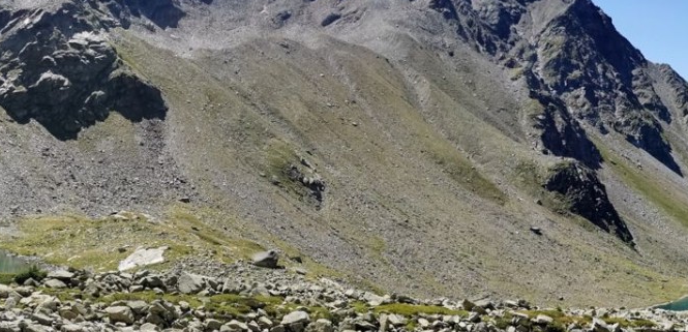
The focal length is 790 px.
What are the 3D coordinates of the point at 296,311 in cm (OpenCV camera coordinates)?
(-308, 943, 5090)

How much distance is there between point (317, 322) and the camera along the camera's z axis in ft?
160

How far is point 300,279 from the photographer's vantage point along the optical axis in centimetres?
7685

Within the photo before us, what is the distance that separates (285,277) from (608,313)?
29624mm

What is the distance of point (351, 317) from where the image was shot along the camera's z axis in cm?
5221

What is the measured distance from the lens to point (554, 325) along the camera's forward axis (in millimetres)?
54008

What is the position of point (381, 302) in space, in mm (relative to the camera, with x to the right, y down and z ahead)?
(2951, 10915, 63024)

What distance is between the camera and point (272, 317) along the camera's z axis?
51.3 m

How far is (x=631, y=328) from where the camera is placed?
55.1 metres

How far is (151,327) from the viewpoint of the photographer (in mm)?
46993

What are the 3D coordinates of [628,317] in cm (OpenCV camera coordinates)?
(2383, 1270, 6665)

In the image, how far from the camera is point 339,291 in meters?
68.7

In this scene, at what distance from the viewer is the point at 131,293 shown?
5526cm
